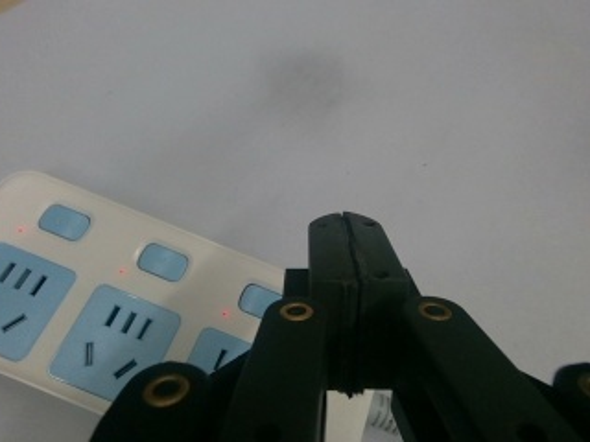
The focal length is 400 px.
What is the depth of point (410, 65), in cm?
25.9
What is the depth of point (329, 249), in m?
0.091
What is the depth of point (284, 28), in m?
0.256
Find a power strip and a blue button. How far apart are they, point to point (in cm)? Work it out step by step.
Power strip: at (72, 291), depth ≈ 14.4 cm
Blue button: at (63, 221), depth ≈ 15.5 cm
Offset across the image ≈ 2.7 cm
Depth offset = 15.5 - 14.4 = 1.1 cm
Distance = sqrt(offset across the image^2 + depth offset^2) = sqrt(2.7^2 + 1.1^2) = 2.9 cm
